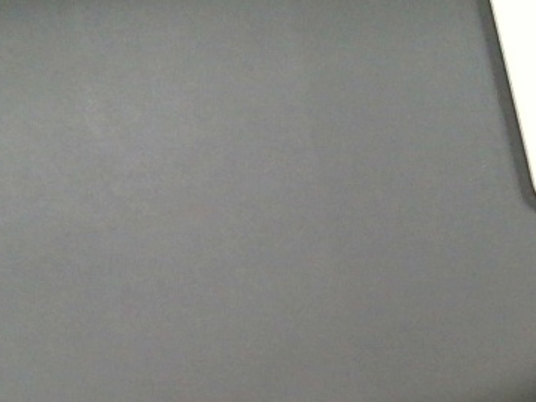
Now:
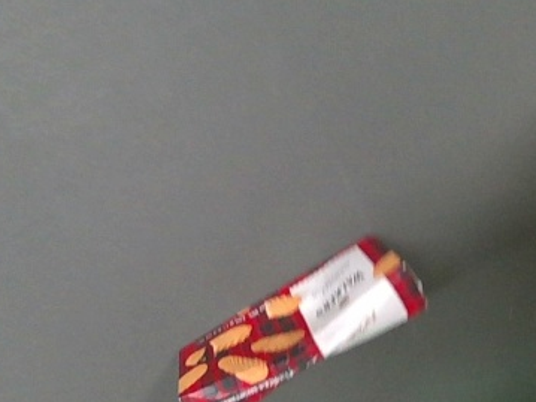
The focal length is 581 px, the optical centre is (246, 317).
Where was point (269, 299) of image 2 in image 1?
out of view
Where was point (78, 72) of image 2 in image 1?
[169, 220]
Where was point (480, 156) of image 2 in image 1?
[468, 388]
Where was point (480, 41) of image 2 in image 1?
[489, 299]
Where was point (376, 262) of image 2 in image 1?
out of view
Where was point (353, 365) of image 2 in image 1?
out of view
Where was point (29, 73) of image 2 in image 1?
[131, 208]
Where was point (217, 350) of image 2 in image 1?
out of view
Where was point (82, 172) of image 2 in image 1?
[143, 294]
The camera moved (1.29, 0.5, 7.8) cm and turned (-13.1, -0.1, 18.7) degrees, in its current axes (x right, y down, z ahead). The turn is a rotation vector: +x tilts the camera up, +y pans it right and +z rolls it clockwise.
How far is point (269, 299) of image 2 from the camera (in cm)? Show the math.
In image 1: out of view, so can't triangulate
Estimated depth ≈ 54.1 cm
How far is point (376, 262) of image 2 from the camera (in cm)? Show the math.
In image 1: out of view, so can't triangulate
Estimated depth ≈ 47.1 cm
